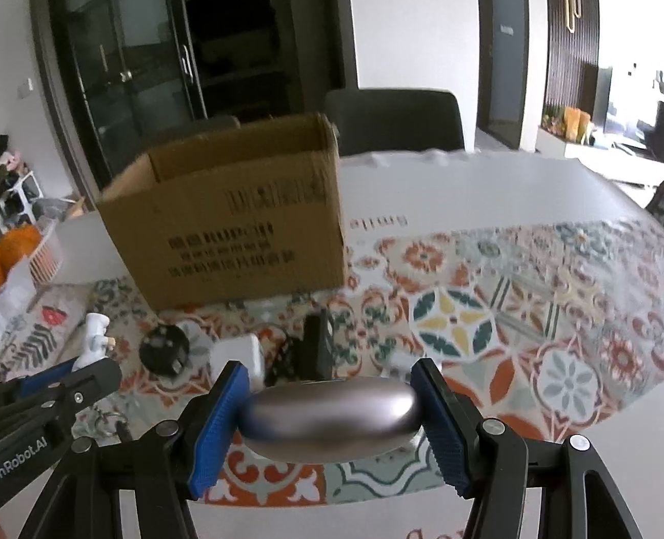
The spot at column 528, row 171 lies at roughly 54.4 centimetres from the camera.
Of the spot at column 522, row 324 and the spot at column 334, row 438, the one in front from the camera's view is the spot at column 334, row 438.
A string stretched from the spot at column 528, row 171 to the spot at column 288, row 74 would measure 129.1 centimetres.
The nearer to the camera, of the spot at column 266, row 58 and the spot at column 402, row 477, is the spot at column 402, row 477.
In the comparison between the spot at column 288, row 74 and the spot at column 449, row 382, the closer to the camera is the spot at column 449, row 382.
